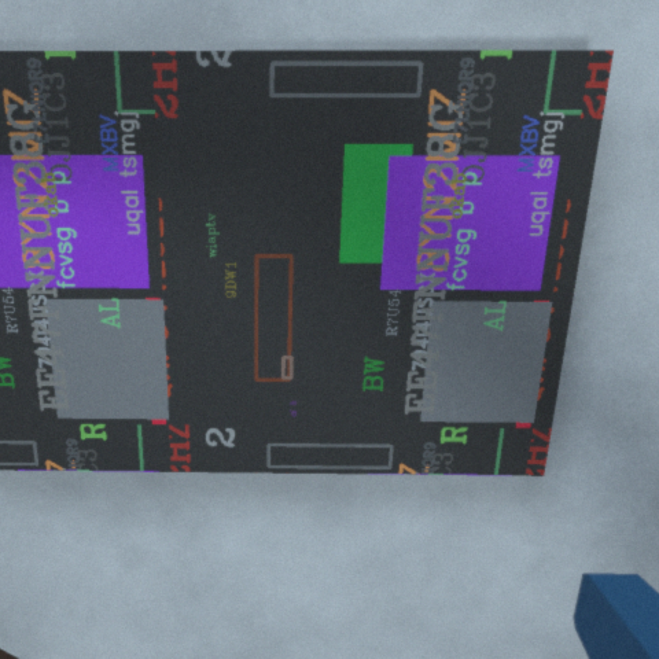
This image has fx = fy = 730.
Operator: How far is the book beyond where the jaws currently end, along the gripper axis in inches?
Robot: 6.7
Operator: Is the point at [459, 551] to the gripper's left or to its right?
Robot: right
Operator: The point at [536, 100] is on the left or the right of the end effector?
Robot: right
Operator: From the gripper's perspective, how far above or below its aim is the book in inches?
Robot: up by 0.2
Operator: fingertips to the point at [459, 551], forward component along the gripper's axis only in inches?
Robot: 7.3
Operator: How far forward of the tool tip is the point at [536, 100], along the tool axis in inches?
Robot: 6.6
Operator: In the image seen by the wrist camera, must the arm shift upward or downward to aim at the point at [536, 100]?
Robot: up
